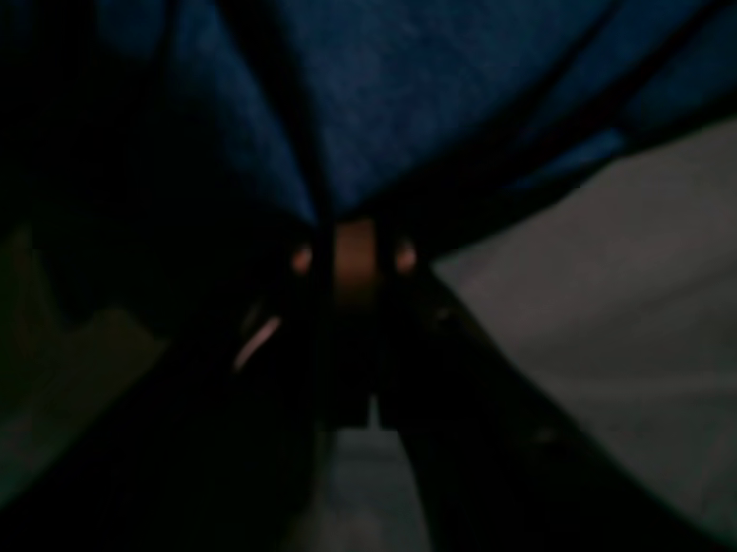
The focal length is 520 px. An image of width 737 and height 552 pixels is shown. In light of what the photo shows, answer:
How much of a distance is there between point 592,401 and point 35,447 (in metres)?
0.131

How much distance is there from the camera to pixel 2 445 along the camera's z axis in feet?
0.362

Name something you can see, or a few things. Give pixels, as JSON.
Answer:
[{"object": "shirt", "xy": [412, 69]}]

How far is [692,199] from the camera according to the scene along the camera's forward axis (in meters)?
0.139

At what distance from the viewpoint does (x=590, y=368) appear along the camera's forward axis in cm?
12.9

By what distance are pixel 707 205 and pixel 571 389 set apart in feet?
0.202

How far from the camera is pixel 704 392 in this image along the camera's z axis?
0.434ft

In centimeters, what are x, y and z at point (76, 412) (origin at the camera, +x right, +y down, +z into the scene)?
(-6.6, 3.1, 11.2)

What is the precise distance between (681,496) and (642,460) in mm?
13

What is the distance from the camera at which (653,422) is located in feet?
0.425

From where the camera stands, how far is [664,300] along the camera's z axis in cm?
13.4

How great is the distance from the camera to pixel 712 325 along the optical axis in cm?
13.5

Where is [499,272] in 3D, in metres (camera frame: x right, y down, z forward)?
(0.032, -0.001, 0.128)

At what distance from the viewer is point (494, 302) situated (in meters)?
0.127

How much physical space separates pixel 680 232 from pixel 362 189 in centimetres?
8.5
